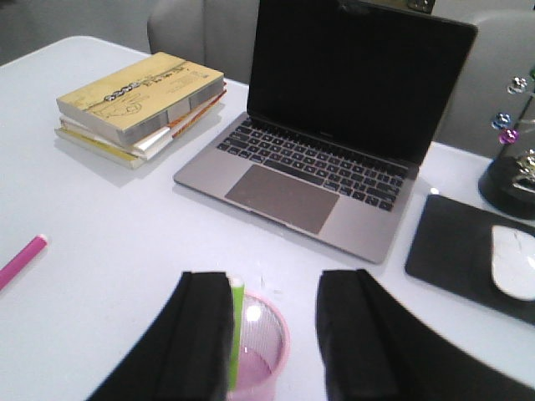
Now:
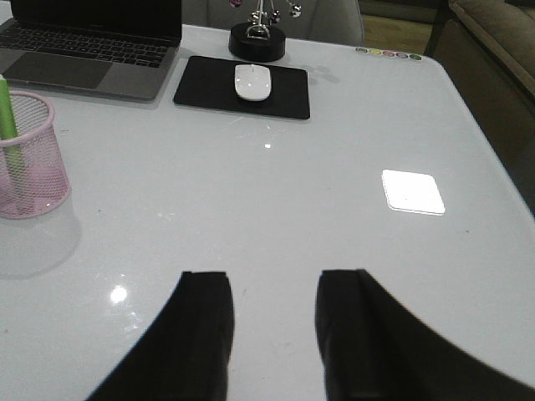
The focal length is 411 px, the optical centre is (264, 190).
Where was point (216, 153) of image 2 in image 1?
hidden
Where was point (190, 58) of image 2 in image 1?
[428, 196]
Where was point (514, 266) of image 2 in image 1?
out of view
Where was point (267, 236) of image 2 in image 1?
out of view
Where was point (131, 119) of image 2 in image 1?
hidden
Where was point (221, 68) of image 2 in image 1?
[468, 222]
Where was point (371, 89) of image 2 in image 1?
out of view
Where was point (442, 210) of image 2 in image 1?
out of view
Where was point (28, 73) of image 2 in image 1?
[251, 197]
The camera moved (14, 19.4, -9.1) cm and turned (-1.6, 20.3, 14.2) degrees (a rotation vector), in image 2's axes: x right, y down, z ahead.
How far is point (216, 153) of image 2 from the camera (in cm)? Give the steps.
Same point in image 1: hidden, so can't triangulate
Estimated depth ≈ 54.0 cm
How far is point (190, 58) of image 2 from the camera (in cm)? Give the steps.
Same point in image 1: (428, 196)
Lens distortion: small
With the camera's turn undone = (428, 196) rotated by (1.6, -20.3, -14.2) degrees = (271, 164)
Disparity in y = 164 - 58 = 106 px
Pixels from centre = 164 - 190 = -26 px
Depth = (focal length × move down - pixels from centre × move ahead) / disparity = (411 × 19.4 - (-26) × (-9.1)) / 106 = (7973.4 - 236.6) / 106 = 7736.8 / 106 = 73.0 cm
